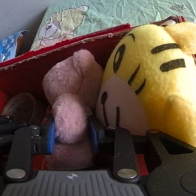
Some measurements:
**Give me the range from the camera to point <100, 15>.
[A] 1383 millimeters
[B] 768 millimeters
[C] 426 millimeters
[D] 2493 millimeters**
[C]

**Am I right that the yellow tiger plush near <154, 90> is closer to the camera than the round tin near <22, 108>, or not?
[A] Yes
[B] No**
[A]

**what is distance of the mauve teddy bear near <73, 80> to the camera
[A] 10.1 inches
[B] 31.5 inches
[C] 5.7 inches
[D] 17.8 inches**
[C]

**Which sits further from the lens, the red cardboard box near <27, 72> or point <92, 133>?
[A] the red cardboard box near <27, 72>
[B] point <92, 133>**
[A]

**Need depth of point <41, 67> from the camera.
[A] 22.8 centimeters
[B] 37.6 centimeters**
[A]

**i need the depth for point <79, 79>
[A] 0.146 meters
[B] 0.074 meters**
[A]

